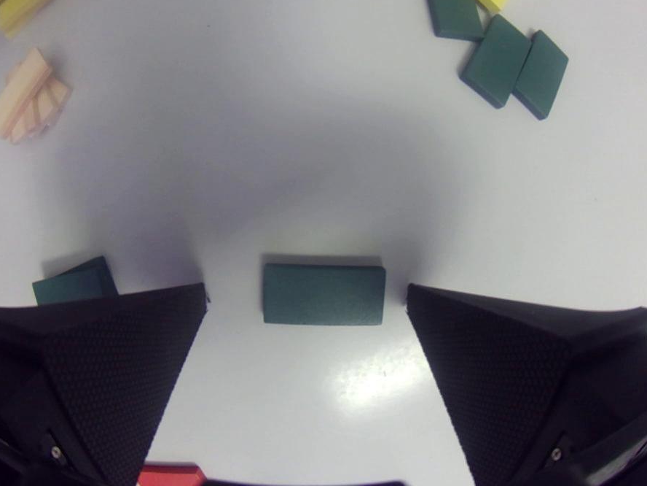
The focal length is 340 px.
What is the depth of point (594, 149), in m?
0.119
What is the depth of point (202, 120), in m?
0.116
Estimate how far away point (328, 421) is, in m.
0.118
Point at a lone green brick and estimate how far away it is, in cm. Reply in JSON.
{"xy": [323, 294], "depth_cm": 11.3}
